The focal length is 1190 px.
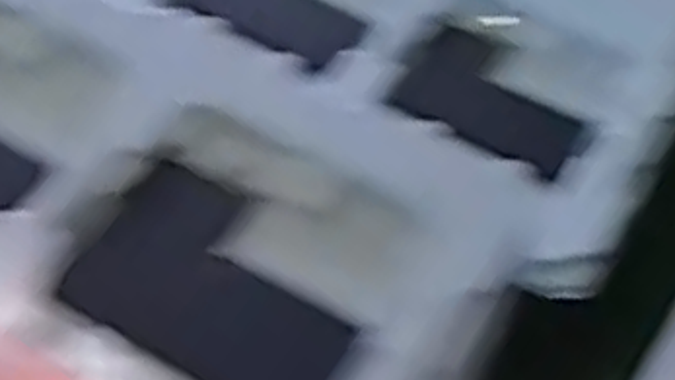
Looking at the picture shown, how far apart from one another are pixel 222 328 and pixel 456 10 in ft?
0.77

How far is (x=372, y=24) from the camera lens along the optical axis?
1.608 feet

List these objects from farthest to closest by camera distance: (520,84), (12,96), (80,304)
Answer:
(520,84) → (12,96) → (80,304)

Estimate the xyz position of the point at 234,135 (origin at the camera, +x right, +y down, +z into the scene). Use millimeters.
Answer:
(-30, -16, 339)

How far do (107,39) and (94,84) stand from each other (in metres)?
0.02

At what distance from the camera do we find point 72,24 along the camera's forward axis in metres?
0.35

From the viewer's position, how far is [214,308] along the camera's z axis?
0.31m

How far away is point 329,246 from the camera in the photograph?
323 millimetres

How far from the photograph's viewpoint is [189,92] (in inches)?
13.58

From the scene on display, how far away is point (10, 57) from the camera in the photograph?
35.1 cm

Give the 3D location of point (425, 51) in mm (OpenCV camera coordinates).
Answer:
(36, -56, 484)

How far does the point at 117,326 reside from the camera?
0.30 meters

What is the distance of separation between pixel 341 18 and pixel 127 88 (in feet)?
0.55

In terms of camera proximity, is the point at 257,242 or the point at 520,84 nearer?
the point at 257,242

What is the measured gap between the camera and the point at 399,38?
0.49 metres

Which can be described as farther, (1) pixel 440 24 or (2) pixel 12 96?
(1) pixel 440 24

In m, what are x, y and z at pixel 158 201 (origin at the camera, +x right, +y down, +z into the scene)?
(-0.049, 0.003, 0.326)

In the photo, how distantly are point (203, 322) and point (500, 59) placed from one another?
0.23 metres

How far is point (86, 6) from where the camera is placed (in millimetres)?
358

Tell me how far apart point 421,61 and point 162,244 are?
7.56 inches

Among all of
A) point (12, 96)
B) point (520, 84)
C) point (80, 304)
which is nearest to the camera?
point (80, 304)

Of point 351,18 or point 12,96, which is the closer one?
point 12,96
